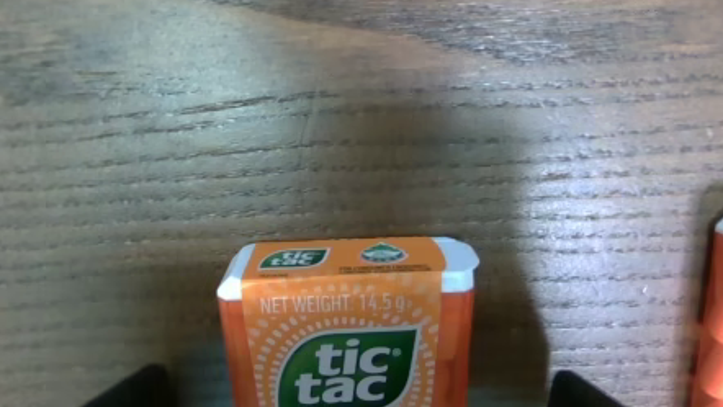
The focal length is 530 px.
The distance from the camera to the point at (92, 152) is 3.3 inches.
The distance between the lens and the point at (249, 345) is 3.1 inches.
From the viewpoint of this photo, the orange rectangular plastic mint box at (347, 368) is 3.2 inches away.
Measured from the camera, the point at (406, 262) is 3.2 inches away.
